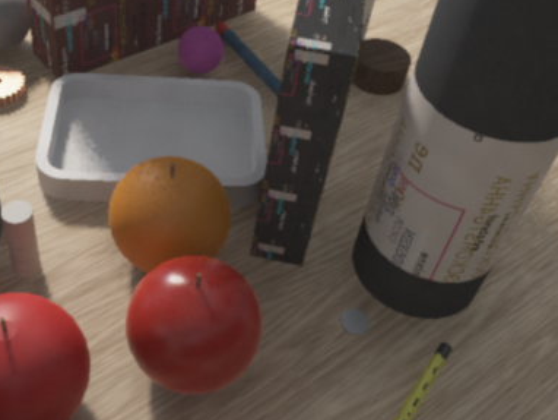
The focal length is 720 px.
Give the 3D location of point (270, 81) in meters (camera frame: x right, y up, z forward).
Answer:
(-0.007, 0.109, 0.611)

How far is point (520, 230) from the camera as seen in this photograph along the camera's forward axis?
54.6 cm

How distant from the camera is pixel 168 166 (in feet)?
1.440

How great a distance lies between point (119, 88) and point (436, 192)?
287 mm

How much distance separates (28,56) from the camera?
1.987 ft

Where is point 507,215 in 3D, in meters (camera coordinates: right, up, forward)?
(0.126, -0.003, 0.411)

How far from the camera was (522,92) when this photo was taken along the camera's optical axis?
34.4 centimetres

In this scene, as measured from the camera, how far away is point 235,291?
0.388 m

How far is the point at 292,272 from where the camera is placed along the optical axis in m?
0.488

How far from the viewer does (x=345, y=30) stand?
38.3 cm

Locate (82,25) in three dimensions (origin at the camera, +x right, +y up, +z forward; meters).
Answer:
(-0.158, 0.148, 0.566)

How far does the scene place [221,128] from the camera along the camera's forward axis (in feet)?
1.878

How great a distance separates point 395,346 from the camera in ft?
1.511
